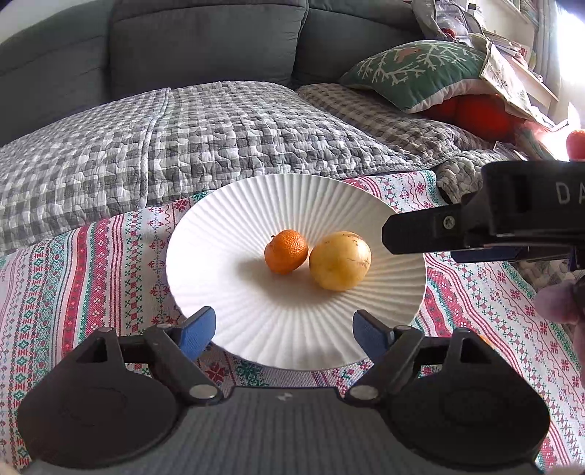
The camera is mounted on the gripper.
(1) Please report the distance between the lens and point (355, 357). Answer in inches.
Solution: 6
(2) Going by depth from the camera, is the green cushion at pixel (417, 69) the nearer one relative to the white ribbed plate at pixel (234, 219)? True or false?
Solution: false
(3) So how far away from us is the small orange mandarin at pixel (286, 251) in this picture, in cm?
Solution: 22
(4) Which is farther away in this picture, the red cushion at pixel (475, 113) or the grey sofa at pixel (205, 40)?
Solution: grey sofa
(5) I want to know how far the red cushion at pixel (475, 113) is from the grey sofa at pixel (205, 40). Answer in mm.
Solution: 698
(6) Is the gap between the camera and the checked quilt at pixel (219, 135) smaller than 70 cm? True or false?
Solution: true
